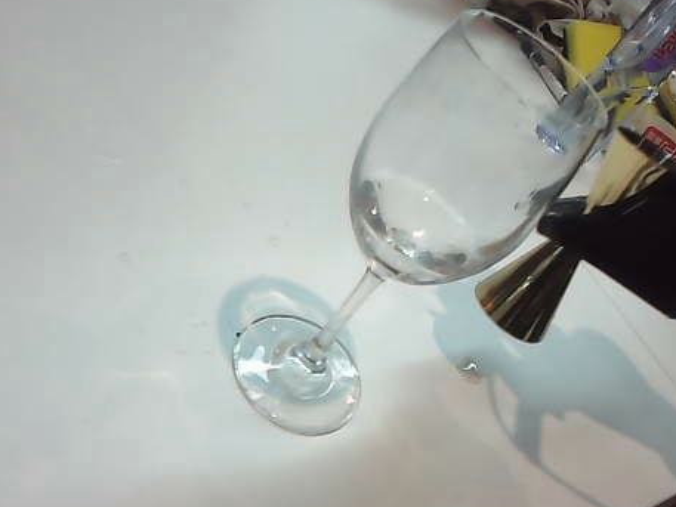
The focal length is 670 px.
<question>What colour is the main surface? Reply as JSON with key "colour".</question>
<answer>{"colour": "white"}</answer>
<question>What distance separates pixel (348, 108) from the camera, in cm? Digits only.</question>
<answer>58.5</answer>
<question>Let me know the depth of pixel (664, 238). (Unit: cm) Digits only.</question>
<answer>33.6</answer>
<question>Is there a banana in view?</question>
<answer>No, there isn't.</answer>
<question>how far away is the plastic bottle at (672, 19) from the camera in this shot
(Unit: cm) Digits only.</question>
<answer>60.5</answer>
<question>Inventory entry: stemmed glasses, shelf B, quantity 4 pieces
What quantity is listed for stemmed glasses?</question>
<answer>4 pieces</answer>
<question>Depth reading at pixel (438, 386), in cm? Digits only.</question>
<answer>40.8</answer>
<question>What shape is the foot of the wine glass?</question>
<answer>The foot of the wine glass is a round, flat disc.</answer>
